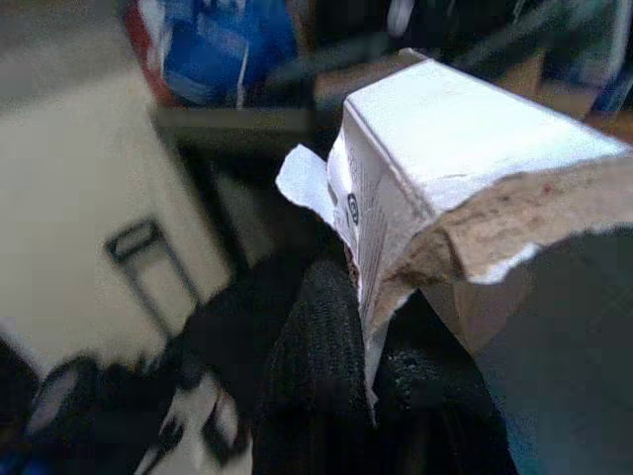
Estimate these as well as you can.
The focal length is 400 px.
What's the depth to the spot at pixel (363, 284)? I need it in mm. 76 mm
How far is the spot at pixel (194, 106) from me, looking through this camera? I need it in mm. 836 mm
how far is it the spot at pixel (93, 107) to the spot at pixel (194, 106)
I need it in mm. 271 mm
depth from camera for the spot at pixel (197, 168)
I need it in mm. 1001 mm
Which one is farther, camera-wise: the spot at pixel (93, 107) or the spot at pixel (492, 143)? the spot at pixel (93, 107)
